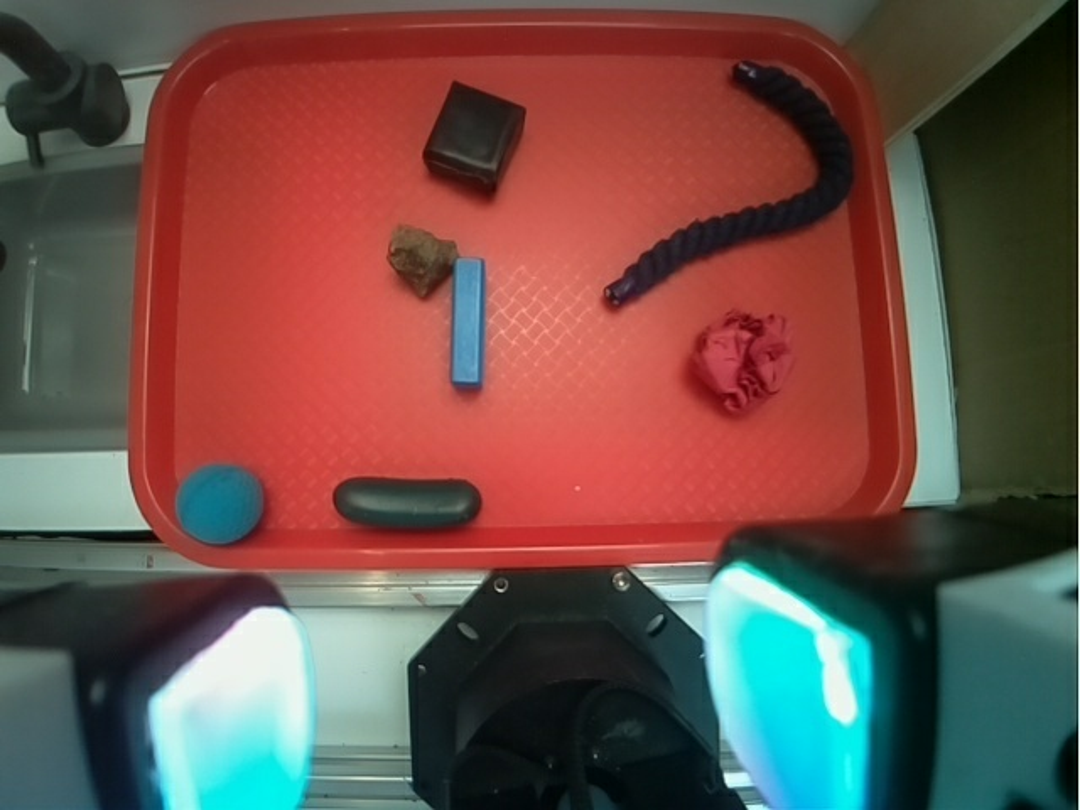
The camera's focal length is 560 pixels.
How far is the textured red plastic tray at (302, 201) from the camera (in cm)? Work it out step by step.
True span ≈ 42.6 cm
Opposite edges: (136, 295), (900, 282)
Span in the image = √((900 − 136)² + (295 − 282)²) = 764 px
Distance = focal length × true span / span in the image = 560 × 42.6 / 764 = 31.2 cm
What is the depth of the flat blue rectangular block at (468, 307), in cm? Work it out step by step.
True span ≈ 6.6 cm
Opposite edges: (468, 259), (468, 387)
Span in the image = 387 − 259 = 128 px
Distance = focal length × true span / span in the image = 560 × 6.6 / 128 = 28.9 cm
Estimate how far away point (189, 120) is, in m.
0.319
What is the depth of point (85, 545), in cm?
29.6
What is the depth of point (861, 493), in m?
0.306
